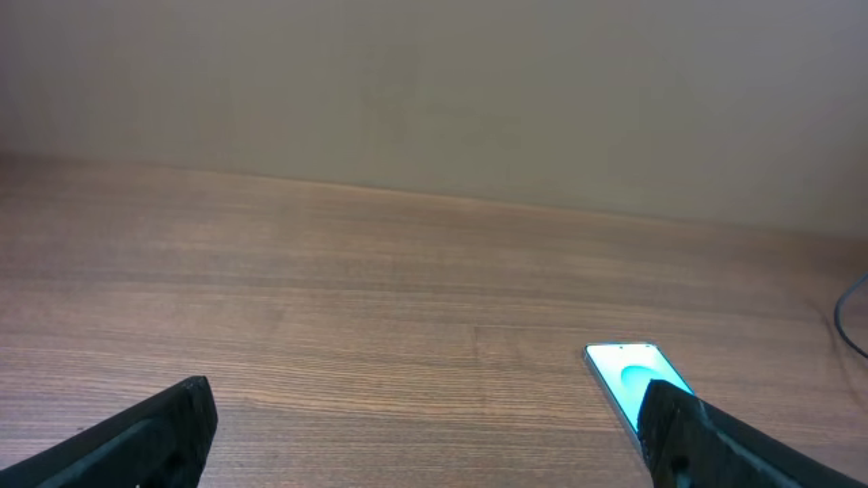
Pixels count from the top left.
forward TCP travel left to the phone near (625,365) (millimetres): 208
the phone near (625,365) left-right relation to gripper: right
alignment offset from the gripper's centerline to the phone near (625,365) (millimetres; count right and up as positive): 157, -174
